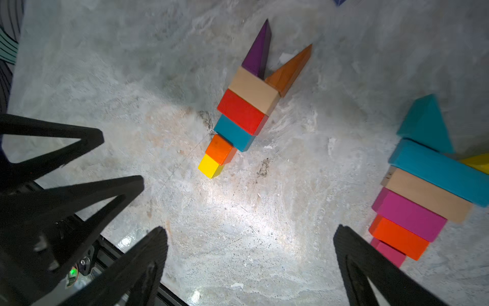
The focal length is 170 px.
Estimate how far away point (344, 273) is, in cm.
8.8
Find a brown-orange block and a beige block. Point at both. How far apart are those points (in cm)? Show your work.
Brown-orange block: at (384, 230), depth ≈ 19.4 cm
Beige block: at (257, 92), depth ≈ 21.0 cm
Difference in the image plane ≈ 20.7 cm
Depth difference = 21.0 - 19.4 = 1.6 cm
Straight-line distance = √(difference in the image plane² + depth difference²) = √(20.7² + 1.6²) = 20.8 cm
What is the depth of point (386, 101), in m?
0.201
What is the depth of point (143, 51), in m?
0.281
